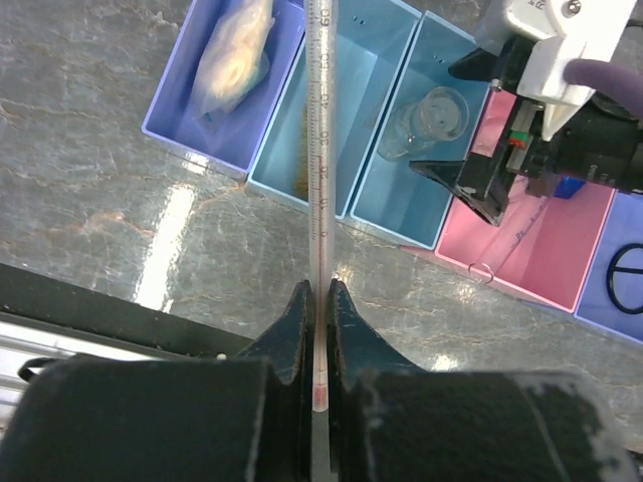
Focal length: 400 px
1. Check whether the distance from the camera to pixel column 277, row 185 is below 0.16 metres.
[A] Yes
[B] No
B
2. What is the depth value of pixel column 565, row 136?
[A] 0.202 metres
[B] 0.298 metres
A
